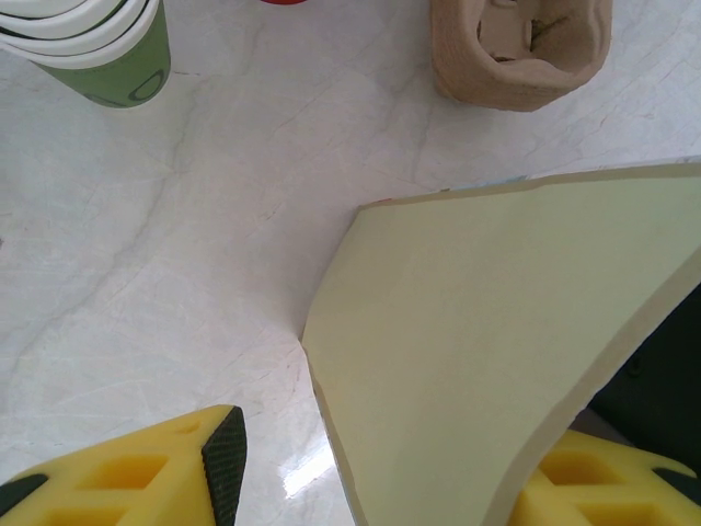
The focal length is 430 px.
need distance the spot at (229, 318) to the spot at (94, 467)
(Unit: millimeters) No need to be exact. 246 mm
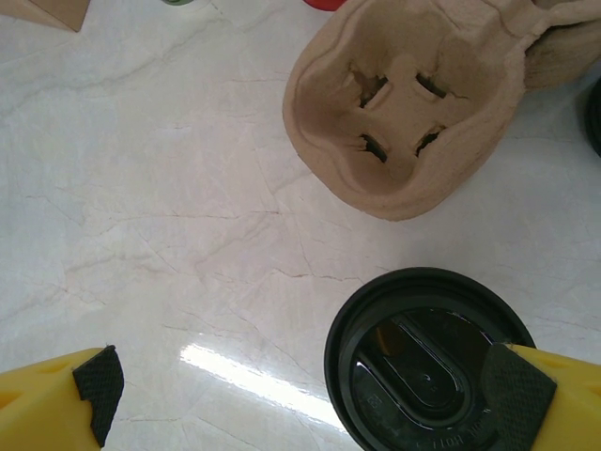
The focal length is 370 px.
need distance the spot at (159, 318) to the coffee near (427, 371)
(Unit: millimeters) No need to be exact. 255 mm
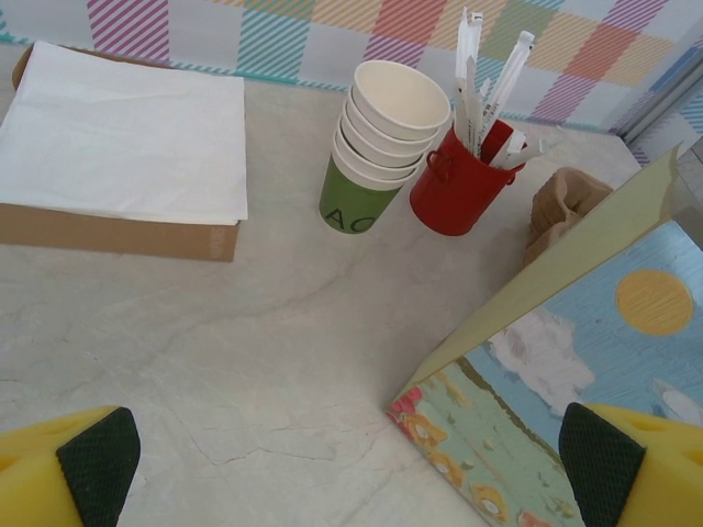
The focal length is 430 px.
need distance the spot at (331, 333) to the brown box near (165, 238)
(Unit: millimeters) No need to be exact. 173 mm
